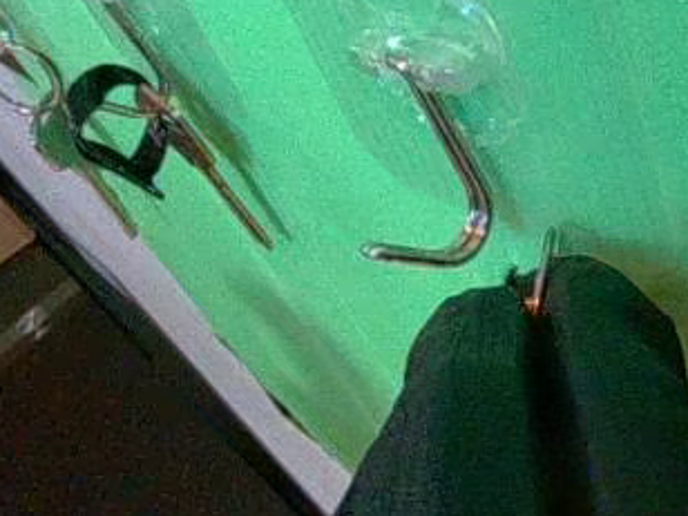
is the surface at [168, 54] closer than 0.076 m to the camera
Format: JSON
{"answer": false}
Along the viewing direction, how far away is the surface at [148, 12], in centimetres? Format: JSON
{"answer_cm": 16.2}
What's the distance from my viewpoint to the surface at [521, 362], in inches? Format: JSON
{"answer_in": 3.3}
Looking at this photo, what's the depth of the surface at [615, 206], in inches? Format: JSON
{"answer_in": 3.6}
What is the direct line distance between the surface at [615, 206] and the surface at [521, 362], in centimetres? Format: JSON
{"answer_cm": 2.1}
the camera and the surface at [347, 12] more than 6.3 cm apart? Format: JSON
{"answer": true}
